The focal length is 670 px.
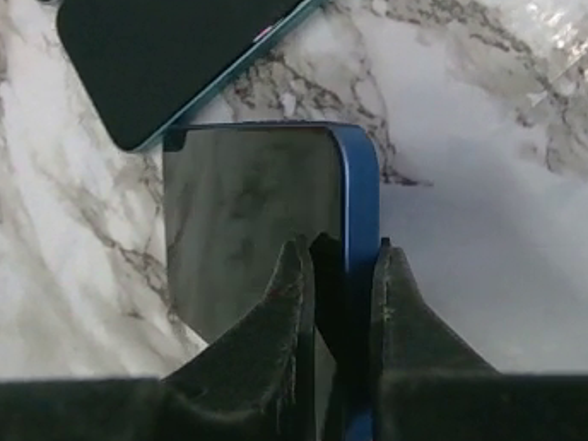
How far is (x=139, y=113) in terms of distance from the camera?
0.859ft

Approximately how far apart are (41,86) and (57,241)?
0.067 meters

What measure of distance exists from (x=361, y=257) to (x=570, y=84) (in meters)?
0.101

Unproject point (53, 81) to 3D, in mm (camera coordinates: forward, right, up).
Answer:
(292, -100, 59)

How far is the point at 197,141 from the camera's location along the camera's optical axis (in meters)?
0.206

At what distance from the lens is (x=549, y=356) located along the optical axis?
20.4 cm

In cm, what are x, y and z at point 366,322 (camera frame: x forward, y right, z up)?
(12.9, 1.4, -1.9)

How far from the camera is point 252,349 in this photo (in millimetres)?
91

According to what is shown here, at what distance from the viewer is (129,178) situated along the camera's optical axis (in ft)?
0.915

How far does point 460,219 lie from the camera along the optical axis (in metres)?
0.212

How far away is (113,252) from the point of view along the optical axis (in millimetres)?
289

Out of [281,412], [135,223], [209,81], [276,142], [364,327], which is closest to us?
[281,412]

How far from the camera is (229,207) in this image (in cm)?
18.3

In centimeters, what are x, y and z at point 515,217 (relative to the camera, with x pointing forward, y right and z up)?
(20.3, 6.9, 0.1)

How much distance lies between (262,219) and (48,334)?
18.9 centimetres

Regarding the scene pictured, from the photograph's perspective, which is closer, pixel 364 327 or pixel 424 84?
pixel 364 327

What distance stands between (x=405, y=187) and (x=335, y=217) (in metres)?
0.093

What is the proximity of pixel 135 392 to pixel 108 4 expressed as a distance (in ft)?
0.819

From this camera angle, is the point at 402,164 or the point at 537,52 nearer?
the point at 537,52

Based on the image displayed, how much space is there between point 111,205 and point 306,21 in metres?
0.115

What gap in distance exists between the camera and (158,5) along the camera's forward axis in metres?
0.249

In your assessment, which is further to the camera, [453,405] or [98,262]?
[98,262]

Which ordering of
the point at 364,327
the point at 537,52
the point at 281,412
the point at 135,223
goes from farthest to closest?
1. the point at 135,223
2. the point at 537,52
3. the point at 364,327
4. the point at 281,412
